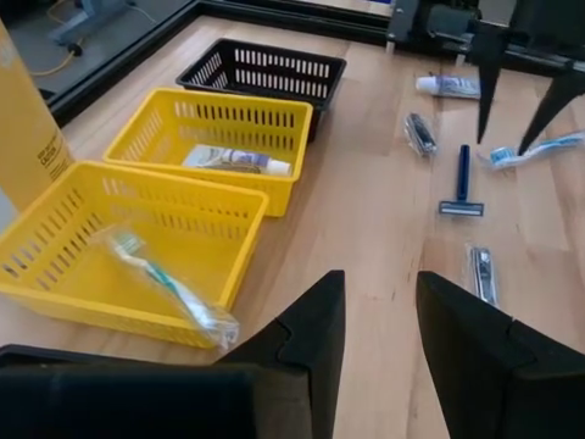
Prompt: Is it false that the small tube seen at column 233, row 159 is closer to the camera than the toothbrush seen at column 170, row 285?
1) yes 2) no
Response: 1) yes

Prompt: If the toothbrush seen at column 170, row 285 were nudged toward the picture's centre line, which way would it travel, right or left?
1) left 2) right
Response: 2) right

Prompt: Which direction of camera yaw, right or left, would take the toothbrush seen at column 170, row 285 farther from the middle of the image?
1) left 2) right
Response: 2) right

